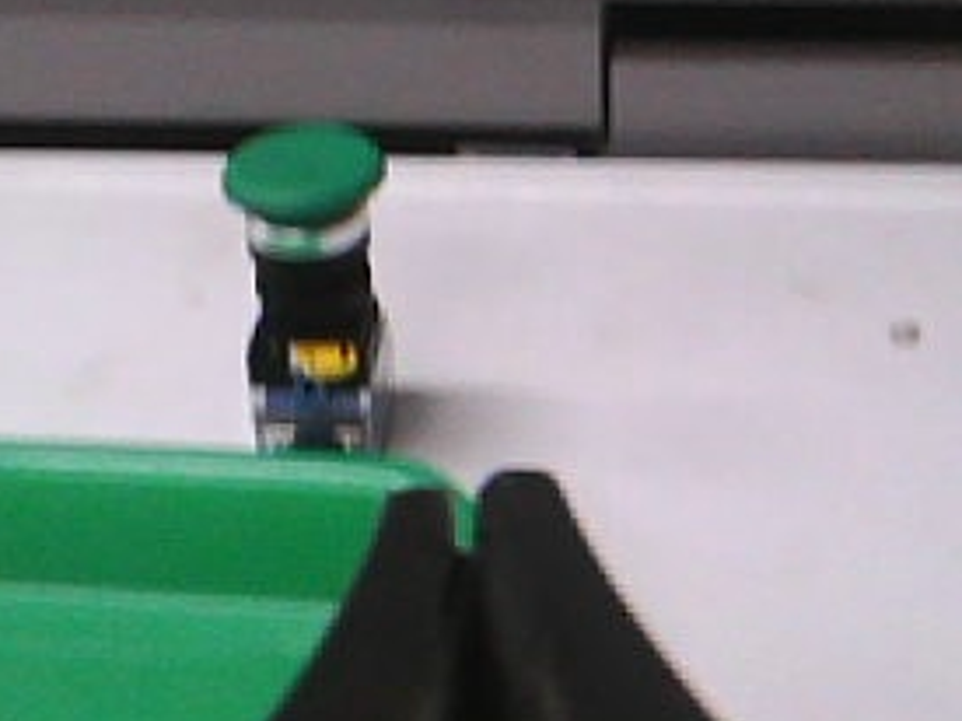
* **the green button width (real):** 4 centimeters.
